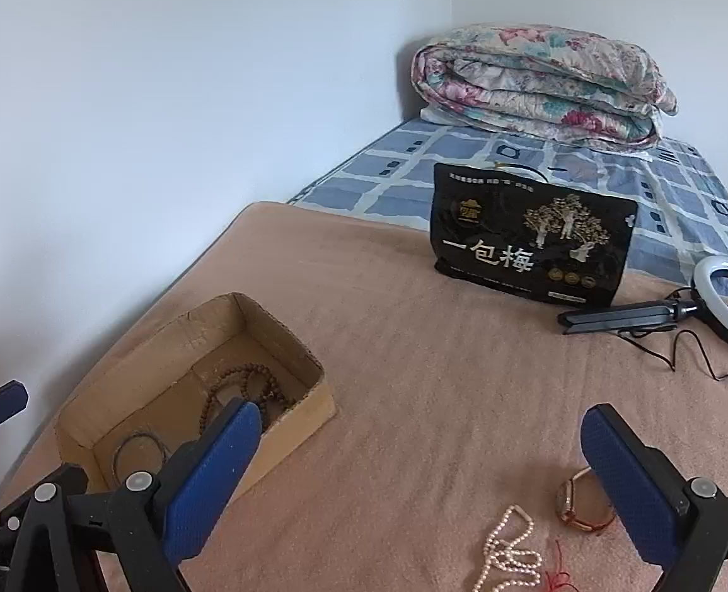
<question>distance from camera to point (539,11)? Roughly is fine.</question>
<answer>41 inches.</answer>
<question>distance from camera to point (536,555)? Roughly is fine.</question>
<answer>9 inches.</answer>
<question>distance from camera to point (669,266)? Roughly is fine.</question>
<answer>19 inches.</answer>
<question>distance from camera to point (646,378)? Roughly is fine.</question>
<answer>13 inches.</answer>
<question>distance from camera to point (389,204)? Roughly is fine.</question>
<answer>27 inches.</answer>
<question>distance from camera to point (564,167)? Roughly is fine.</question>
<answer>31 inches.</answer>
